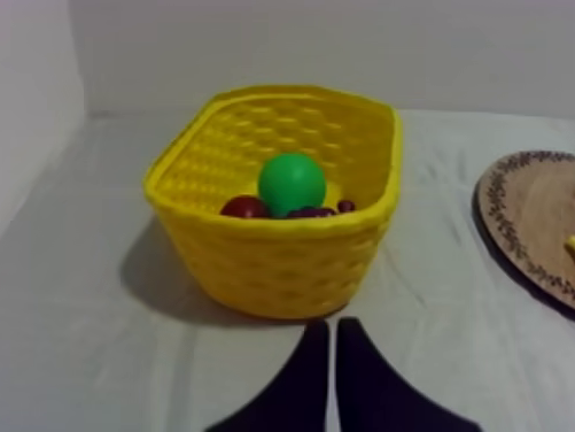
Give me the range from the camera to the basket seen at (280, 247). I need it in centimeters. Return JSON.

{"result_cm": 27.3}

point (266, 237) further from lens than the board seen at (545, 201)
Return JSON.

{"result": false}

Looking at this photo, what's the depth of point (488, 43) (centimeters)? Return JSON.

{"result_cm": 57.7}

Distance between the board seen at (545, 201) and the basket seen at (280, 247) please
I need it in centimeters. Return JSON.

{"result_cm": 32.2}

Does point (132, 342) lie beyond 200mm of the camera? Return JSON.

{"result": true}

